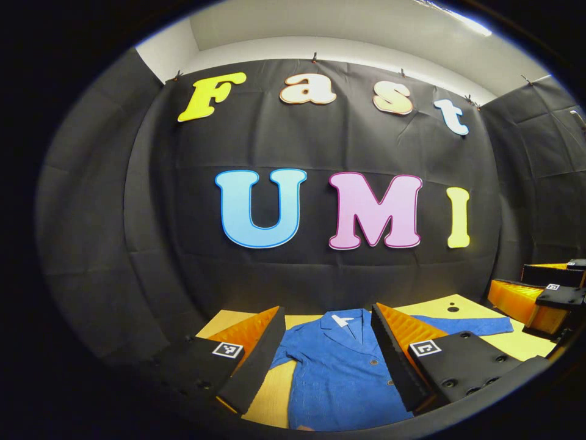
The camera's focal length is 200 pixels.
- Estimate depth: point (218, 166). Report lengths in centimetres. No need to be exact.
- I'd estimate 71 cm.
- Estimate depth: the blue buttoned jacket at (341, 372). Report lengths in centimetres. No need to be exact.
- I'd estimate 34 cm.
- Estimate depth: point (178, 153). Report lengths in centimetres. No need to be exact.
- I'd estimate 72 cm.
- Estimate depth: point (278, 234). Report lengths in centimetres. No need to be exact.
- I'd estimate 70 cm.
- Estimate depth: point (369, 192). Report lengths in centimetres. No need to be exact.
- I'd estimate 67 cm.
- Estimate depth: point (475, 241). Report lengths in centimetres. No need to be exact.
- I'd estimate 64 cm.
